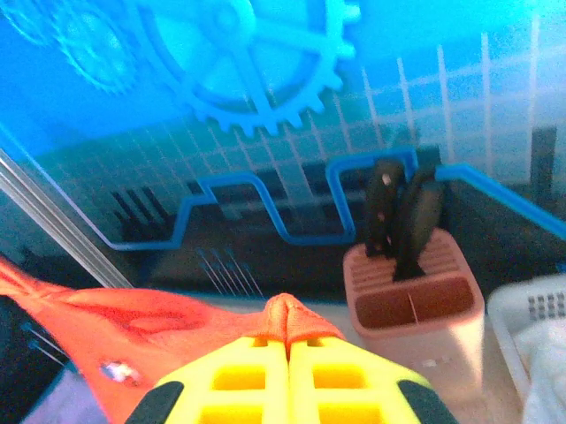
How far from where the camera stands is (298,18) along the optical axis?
1.158ft

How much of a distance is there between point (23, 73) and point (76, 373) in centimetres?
56.6

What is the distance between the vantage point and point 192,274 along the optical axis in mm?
770

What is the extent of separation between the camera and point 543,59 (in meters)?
0.31

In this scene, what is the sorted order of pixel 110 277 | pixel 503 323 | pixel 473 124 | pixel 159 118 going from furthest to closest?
1. pixel 110 277
2. pixel 159 118
3. pixel 503 323
4. pixel 473 124

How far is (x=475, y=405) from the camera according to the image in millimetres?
437

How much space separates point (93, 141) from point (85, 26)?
20.0 centimetres

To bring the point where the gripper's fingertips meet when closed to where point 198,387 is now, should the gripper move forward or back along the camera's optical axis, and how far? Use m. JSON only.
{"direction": "back", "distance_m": 0.031}

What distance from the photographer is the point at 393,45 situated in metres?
0.34

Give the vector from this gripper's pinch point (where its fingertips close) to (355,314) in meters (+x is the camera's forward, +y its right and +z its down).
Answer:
(0.278, 0.074, 0.072)

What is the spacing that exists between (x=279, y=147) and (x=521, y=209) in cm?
30.8

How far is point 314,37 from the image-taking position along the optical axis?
1.182 feet

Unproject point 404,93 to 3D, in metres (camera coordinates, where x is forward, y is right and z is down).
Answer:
(0.367, 0.128, -0.131)

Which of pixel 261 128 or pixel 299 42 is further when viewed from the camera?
pixel 261 128

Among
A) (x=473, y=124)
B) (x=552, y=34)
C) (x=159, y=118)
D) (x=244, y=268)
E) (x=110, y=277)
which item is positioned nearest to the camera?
(x=552, y=34)

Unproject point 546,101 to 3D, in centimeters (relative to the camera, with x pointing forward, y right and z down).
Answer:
(32.7, 25.0, -10.9)

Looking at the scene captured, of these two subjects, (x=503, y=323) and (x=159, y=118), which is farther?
(x=159, y=118)

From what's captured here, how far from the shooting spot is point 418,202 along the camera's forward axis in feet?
1.04

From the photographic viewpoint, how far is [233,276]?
71.9 centimetres

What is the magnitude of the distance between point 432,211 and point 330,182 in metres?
0.18

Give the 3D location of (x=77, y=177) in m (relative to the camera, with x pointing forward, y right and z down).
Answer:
(0.671, -0.405, -0.075)

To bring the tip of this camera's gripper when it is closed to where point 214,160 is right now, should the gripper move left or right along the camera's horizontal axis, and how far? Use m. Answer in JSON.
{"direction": "left", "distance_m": 0.107}

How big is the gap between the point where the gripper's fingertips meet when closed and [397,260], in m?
0.30

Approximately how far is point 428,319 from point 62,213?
783 millimetres

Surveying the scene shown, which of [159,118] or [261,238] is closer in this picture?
[159,118]

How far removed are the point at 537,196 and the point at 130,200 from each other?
0.65 metres

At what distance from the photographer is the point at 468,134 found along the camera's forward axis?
37.3cm
